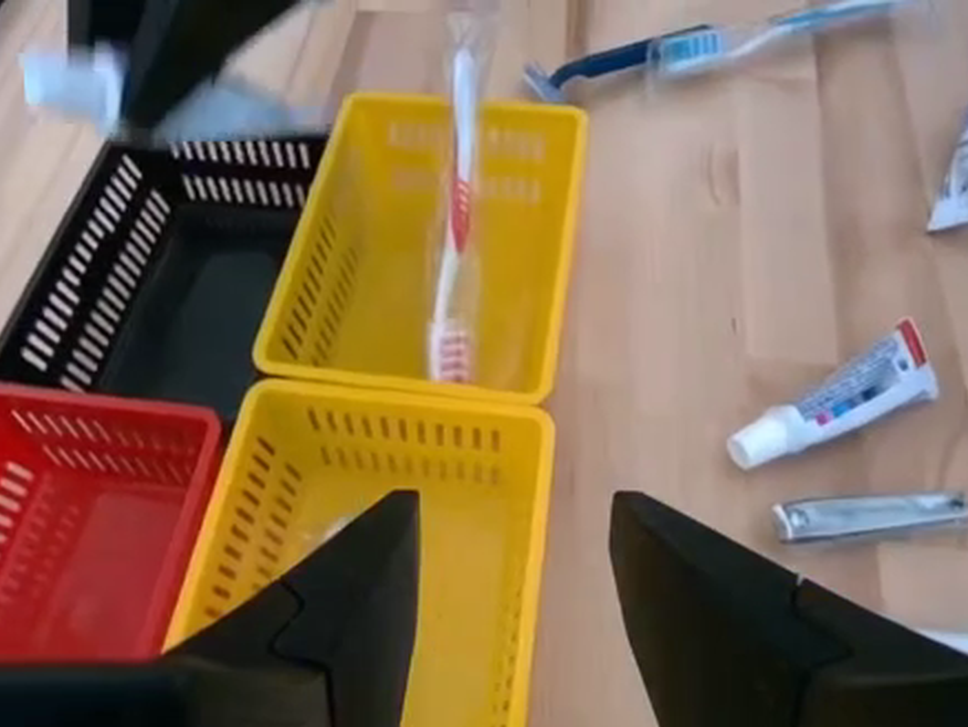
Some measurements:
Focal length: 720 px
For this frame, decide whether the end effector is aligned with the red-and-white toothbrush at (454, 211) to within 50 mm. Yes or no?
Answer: Yes.
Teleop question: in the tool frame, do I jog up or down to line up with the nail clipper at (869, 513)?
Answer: Down.
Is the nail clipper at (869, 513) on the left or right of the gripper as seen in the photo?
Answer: Right.
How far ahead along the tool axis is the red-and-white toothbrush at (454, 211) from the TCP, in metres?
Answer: Approx. 0.218 m.
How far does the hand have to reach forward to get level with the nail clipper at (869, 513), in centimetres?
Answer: Approx. 14.9 cm.
